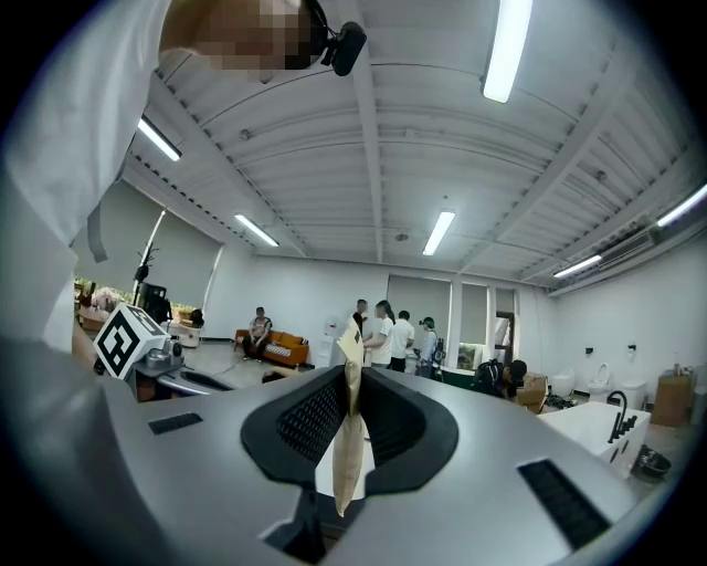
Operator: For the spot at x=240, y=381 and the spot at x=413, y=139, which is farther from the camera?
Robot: The spot at x=240, y=381
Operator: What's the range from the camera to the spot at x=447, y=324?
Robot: Approximately 3.48 metres
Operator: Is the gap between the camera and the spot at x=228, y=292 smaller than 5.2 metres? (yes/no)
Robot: Yes
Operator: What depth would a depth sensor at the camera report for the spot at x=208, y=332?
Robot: Approximately 3.28 metres
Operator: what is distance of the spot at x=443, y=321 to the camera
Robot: Approximately 3.52 metres
